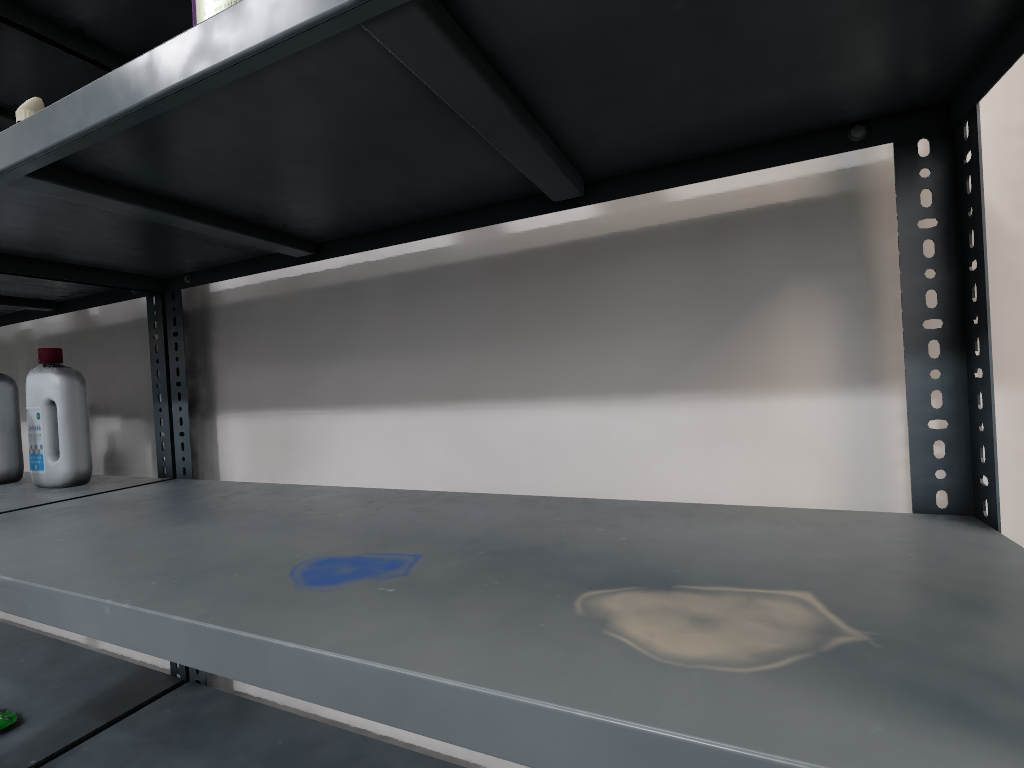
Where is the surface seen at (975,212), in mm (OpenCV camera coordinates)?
(403, -149, 427)

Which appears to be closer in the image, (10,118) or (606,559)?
(606,559)

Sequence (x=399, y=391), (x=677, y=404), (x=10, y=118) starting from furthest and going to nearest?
(x=10, y=118) → (x=399, y=391) → (x=677, y=404)

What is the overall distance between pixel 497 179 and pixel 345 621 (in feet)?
1.570

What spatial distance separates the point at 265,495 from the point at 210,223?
0.391 meters

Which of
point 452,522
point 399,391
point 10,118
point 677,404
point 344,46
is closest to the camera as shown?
point 344,46

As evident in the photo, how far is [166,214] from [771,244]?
706mm

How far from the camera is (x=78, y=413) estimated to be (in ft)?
3.033

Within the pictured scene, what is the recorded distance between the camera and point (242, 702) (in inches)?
34.50

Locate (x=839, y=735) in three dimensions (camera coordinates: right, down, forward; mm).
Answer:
(133, 143, 200)

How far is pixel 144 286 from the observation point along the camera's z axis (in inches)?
35.96

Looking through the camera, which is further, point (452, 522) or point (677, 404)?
point (677, 404)

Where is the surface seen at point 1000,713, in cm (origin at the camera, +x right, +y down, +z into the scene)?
(20.6, 13.9, 20.7)

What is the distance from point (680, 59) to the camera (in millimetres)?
373

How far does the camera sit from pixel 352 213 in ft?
2.161

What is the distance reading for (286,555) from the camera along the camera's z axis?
0.462 meters

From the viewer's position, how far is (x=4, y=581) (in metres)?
0.448

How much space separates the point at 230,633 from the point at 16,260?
79.9cm

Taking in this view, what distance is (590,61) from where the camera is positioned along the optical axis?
0.369 m

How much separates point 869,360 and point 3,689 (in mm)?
1580

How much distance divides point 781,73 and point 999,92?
28.2 centimetres

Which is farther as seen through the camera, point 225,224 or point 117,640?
point 225,224

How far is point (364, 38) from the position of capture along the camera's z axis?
0.331 m
